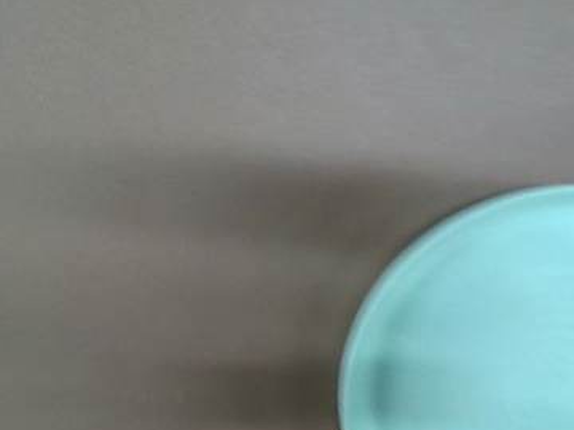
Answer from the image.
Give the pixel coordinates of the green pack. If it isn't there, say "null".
null
